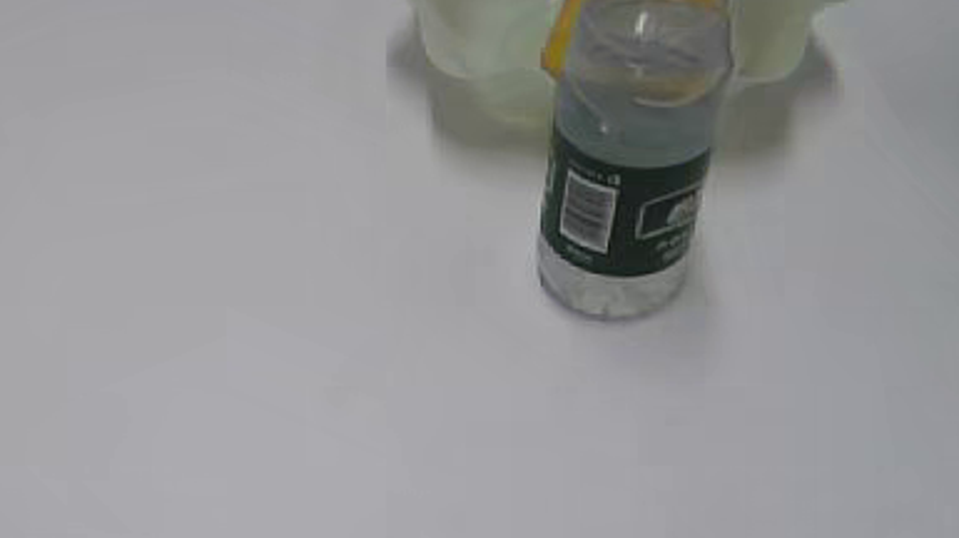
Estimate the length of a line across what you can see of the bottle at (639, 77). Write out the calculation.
Actual size ≈ 5.3 cm
Opposite edges: (562, 70), (724, 85)
Size in pixels = √((724 - 562)² + (85 - 70)²) = 163 px
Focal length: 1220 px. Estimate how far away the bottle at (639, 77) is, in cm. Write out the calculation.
Distance from the camera = focal length · actual size / size in pixels = 1220 · 5.3 / 163 = 39.7 cm
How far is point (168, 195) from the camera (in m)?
0.53
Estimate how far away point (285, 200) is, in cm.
52.5
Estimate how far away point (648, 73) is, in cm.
39.8
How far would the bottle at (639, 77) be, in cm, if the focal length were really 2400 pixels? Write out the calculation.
Distance from the camera = focal length · actual size / size in pixels = 2400 · 5.3 / 163 = 78.0 cm
